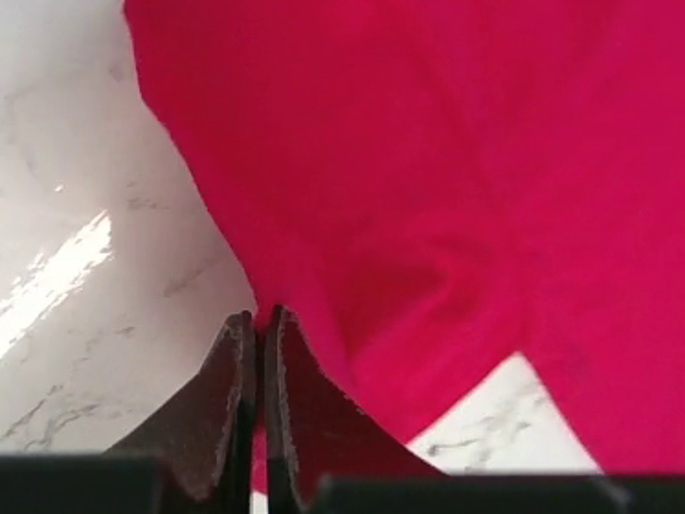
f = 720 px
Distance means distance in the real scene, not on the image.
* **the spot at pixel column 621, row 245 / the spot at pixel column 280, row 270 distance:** 15.1 cm
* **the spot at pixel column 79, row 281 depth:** 20.9 cm
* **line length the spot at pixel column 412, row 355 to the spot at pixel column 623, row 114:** 12.1 cm
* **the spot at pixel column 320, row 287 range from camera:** 24.8 cm
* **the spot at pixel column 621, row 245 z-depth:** 30.7 cm
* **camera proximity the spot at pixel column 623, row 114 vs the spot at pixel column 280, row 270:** the spot at pixel column 280, row 270
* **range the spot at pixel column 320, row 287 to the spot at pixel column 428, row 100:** 7.2 cm
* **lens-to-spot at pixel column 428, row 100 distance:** 23.9 cm
